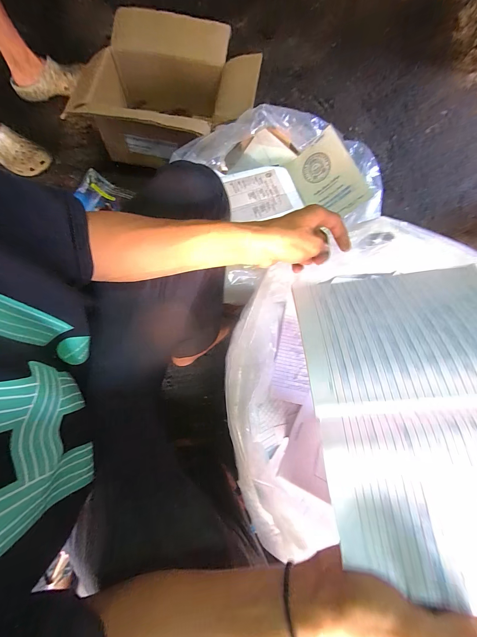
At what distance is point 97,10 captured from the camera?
3.404ft

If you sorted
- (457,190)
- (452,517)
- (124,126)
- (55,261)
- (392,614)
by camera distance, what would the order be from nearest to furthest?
(392,614) → (452,517) → (55,261) → (124,126) → (457,190)

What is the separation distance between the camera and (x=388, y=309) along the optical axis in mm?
286

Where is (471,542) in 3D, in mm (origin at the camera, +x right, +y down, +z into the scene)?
(170, 163, 201)

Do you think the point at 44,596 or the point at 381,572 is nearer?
the point at 381,572

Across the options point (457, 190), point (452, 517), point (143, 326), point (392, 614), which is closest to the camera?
point (392, 614)

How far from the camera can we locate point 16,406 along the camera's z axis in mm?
251

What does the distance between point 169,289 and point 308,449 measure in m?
0.330

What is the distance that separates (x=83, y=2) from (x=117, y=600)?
168.6 centimetres

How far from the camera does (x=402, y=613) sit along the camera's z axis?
0.611ft

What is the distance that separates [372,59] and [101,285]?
51.85 inches

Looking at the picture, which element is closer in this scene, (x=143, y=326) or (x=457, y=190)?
(x=143, y=326)

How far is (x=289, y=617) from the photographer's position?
0.214 m

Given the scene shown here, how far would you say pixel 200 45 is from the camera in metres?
0.879

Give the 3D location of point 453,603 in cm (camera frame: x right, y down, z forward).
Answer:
(15.4, 20.3, 19.7)

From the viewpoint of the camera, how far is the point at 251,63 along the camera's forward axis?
2.366 ft

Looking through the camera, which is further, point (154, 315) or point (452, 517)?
point (154, 315)

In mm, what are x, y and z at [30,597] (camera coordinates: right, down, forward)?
(-191, 256, 253)

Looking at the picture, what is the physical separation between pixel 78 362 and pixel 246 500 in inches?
11.16

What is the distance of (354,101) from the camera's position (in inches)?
40.27

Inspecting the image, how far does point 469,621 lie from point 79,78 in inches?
53.36

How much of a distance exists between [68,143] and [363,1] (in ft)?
4.210

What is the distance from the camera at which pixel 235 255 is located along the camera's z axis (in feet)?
1.105
